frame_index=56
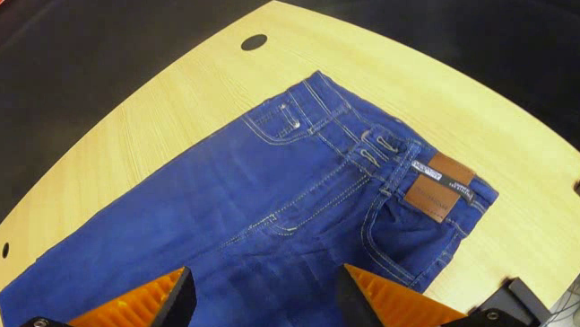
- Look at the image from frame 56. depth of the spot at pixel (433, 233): 0.209 meters
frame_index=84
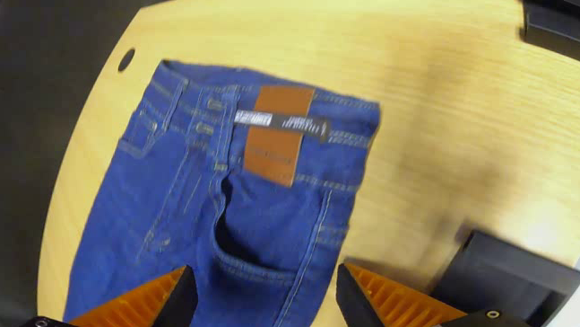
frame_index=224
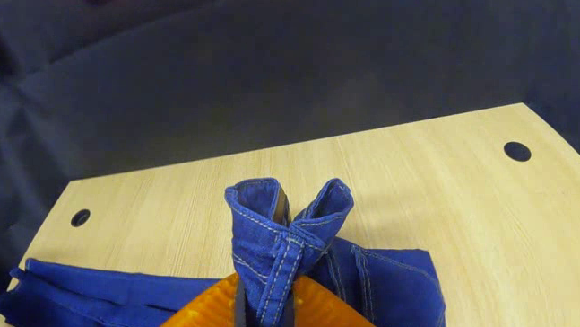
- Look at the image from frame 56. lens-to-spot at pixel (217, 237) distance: 0.289 meters
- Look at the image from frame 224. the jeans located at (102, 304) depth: 0.290 meters
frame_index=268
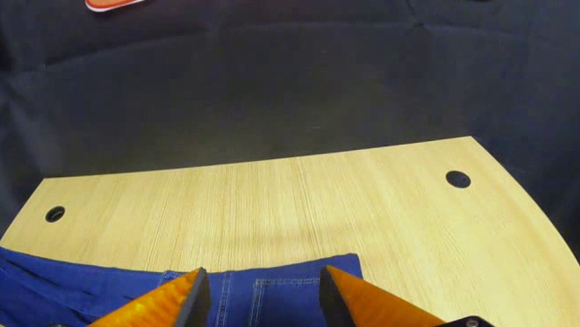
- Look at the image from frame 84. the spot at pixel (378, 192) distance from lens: 0.171 meters
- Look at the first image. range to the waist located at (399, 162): 0.250 meters
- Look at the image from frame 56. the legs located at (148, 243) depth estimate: 0.314 meters
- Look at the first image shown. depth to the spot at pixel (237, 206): 0.304 meters
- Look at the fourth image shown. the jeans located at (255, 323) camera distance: 0.287 meters
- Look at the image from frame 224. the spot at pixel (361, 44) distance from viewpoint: 0.361 meters
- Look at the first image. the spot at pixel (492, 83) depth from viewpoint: 0.704 meters
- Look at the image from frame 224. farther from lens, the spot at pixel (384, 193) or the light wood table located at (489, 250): the spot at pixel (384, 193)
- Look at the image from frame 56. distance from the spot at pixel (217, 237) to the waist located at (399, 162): 0.201 meters
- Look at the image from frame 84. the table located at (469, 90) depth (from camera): 0.153 meters
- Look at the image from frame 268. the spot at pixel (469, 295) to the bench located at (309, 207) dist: 0.322 meters
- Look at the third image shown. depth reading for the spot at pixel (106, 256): 0.396 meters
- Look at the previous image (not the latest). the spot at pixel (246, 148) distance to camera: 0.530 meters
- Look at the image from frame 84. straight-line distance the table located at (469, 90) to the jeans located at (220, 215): 0.186 meters
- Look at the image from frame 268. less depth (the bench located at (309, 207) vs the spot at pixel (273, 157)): the bench located at (309, 207)
